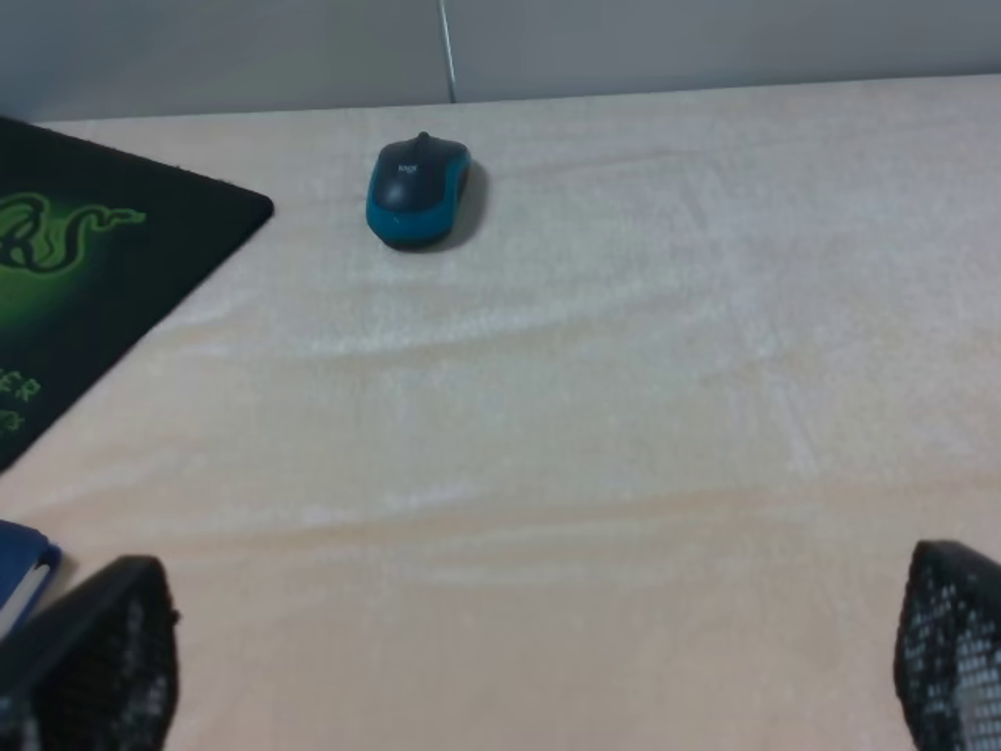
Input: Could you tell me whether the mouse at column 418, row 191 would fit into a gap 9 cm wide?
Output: yes
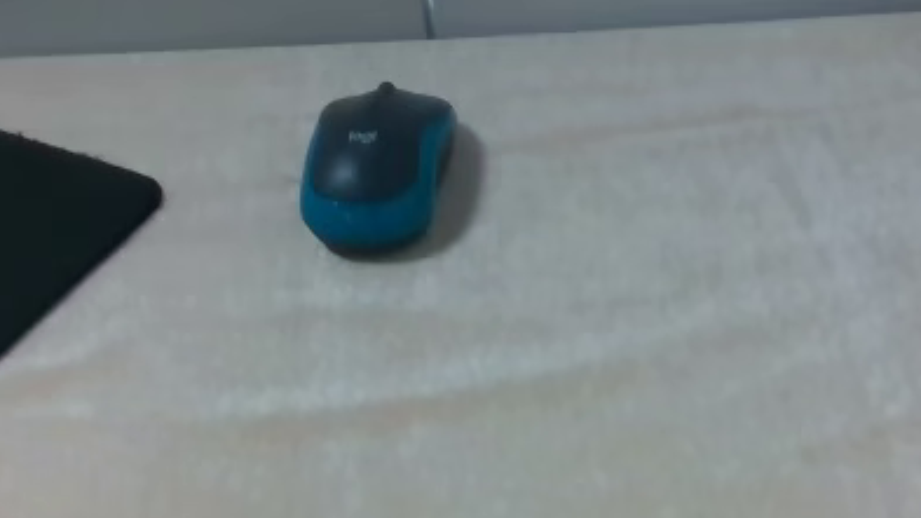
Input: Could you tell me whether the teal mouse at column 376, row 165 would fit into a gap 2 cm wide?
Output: no
